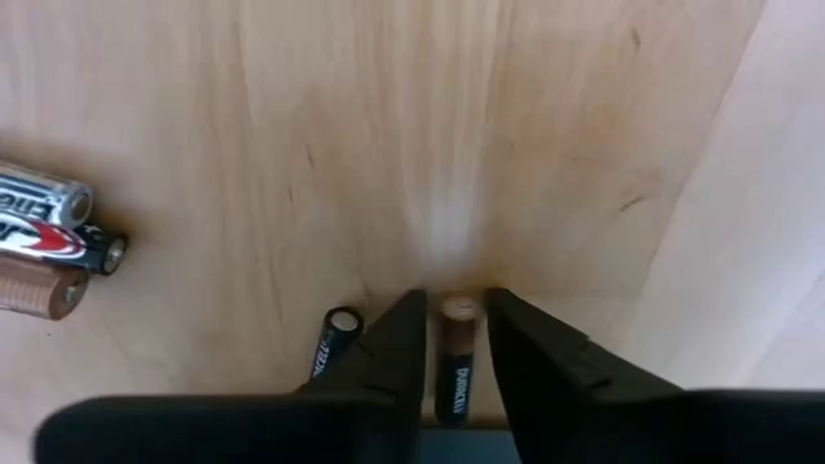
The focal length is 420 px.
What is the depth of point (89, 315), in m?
0.107
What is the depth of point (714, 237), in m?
0.099
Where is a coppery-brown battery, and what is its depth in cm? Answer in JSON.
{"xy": [41, 288], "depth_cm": 8.9}
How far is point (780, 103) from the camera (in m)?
0.082
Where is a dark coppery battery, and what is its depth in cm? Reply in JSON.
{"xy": [459, 311], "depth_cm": 10.4}
